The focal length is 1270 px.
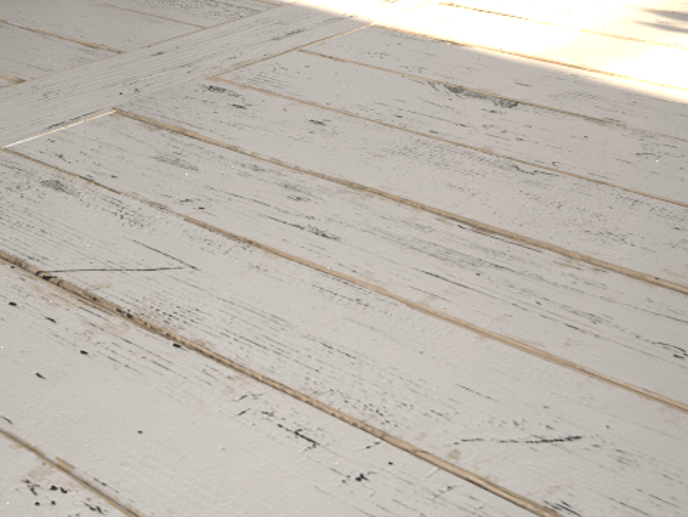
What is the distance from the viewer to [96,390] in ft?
2.94

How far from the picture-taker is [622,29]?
1.73m

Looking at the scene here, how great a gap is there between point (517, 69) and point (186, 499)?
92cm

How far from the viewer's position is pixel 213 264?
107 centimetres

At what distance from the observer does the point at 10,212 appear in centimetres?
117

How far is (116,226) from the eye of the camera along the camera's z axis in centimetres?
114

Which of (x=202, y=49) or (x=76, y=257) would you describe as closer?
(x=76, y=257)

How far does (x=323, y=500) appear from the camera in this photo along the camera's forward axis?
0.79 meters

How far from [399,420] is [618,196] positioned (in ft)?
1.43

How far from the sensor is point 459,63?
159 centimetres

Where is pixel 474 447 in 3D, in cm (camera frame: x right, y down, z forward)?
(8, 12, 84)

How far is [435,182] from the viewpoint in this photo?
123 centimetres

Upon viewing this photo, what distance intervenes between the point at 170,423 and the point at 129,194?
15.9 inches

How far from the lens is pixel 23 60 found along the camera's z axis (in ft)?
5.28

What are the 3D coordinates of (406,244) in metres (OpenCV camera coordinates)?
(0.05, -0.01, 1.11)

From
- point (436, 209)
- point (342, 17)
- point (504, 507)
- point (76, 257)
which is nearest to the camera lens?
point (504, 507)

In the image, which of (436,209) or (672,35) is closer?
(436,209)

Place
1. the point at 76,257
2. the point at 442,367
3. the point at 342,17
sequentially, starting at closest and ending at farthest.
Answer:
the point at 442,367
the point at 76,257
the point at 342,17

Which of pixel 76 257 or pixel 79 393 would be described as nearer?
pixel 79 393

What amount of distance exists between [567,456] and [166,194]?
525 mm

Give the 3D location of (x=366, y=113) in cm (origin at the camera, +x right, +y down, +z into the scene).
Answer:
(3, -16, 142)

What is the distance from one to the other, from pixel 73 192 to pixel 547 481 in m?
0.59

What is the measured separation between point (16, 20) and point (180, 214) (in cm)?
75
